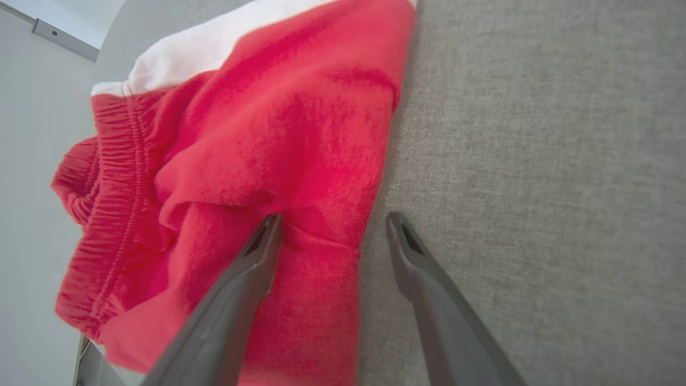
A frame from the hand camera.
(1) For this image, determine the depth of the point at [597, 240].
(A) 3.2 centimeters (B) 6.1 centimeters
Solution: (B)
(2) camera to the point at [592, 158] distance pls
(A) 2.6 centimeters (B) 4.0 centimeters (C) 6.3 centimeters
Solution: (C)
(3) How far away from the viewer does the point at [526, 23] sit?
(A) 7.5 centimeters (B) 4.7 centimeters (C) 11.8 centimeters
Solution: (A)
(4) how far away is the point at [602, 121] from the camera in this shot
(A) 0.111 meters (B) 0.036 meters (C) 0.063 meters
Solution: (C)
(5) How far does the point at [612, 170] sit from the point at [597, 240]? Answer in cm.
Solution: 1.7 centimeters
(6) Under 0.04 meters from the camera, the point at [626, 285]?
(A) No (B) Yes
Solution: (A)
